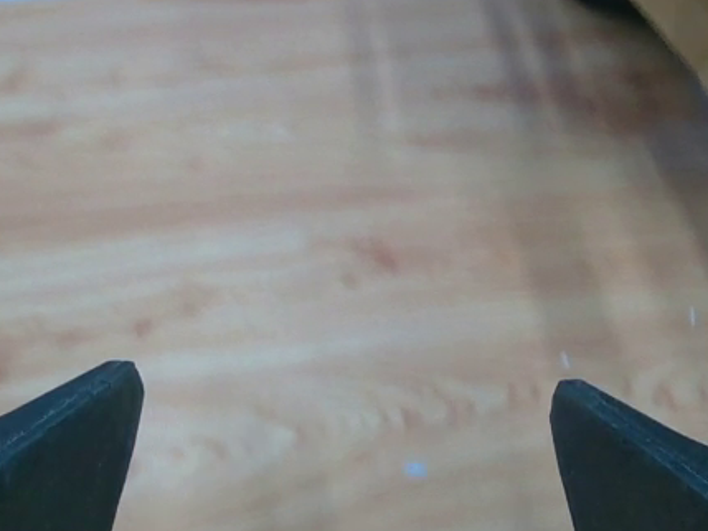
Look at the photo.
- range to the point at <126, 376>: 0.141 m
- sensor-to-point at <446, 256> distance: 0.342 m
- camera-nearest of the point at <240, 205> and the point at <575, 30>: the point at <240, 205>
- the point at <542, 53> camera range: 0.428 m
- direct distance the point at <446, 256>–the point at <240, 205>: 0.107 m
- far object the point at <291, 426> vs the point at <542, 48>: the point at <542, 48>
- straight-line distance the point at <575, 30> to the point at <542, 48>: 0.029 m
- the point at <542, 53> to the point at <291, 426> straight line: 0.273 m
